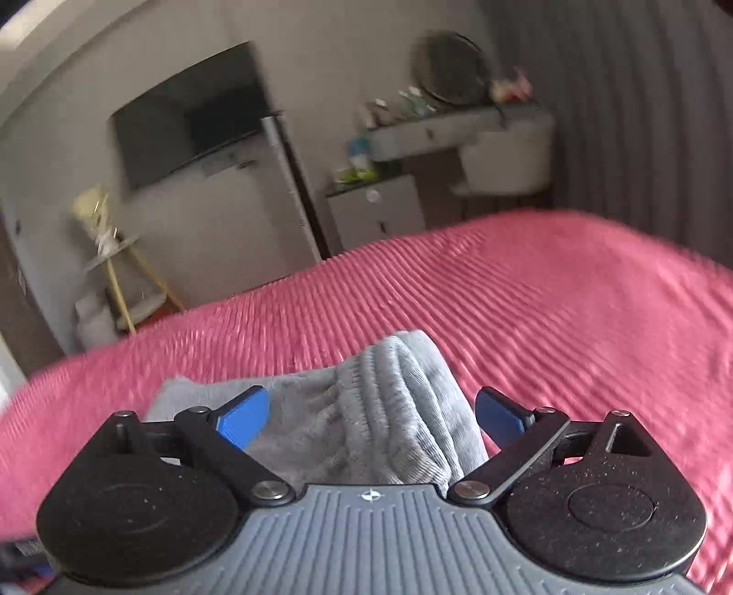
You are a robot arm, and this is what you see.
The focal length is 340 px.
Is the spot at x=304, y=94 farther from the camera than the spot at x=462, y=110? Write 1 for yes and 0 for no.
1
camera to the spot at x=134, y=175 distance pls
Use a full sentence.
The camera sees the spot at x=134, y=175 at a depth of 1.6 m.
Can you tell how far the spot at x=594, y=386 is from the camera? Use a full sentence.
From the lens, the spot at x=594, y=386 is about 0.2 m away.
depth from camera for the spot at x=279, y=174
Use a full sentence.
From the lens, the spot at x=279, y=174 is about 1.8 m away.
